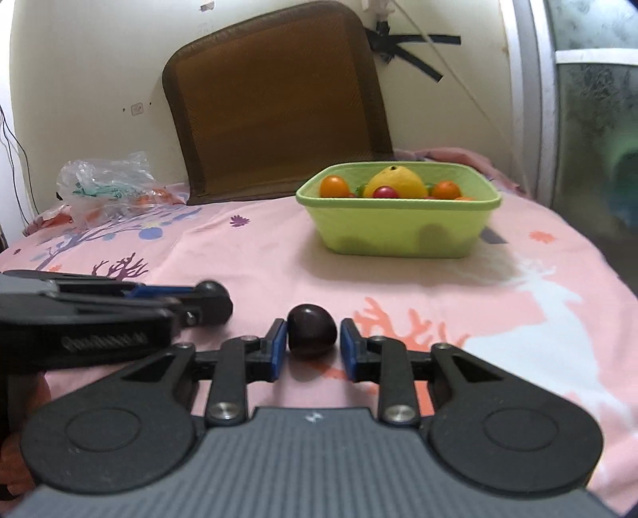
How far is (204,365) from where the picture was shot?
3.32 inches

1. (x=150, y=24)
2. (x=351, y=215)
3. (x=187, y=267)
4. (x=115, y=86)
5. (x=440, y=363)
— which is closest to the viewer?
(x=440, y=363)

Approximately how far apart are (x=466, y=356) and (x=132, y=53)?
731 mm

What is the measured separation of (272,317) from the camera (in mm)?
194

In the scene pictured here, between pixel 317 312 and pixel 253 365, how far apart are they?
0.053 m

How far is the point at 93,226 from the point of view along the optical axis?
468 millimetres

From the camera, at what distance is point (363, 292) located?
206 mm

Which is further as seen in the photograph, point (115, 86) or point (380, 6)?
point (115, 86)

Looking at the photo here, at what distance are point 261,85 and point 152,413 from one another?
0.523m

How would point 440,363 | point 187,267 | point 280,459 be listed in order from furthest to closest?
point 187,267, point 440,363, point 280,459

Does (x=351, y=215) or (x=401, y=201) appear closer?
(x=401, y=201)

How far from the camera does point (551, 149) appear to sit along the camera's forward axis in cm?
37.7

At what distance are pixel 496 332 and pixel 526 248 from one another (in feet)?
0.423

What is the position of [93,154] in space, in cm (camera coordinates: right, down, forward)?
(-53.6, -25.0, 55.8)

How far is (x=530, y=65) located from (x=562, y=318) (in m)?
0.488

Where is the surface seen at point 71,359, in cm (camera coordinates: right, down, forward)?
(-8.1, 3.5, 7.2)

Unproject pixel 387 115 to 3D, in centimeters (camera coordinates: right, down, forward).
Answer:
(13.5, -24.6, 47.2)

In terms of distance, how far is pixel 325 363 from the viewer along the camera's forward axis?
0.144m

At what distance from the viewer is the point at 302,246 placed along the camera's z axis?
0.283 m

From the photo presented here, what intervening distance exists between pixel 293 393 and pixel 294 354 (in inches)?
0.81

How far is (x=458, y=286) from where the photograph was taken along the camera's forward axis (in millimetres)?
196

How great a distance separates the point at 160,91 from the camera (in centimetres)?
48.5

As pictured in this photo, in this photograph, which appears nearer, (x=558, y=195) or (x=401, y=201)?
(x=401, y=201)
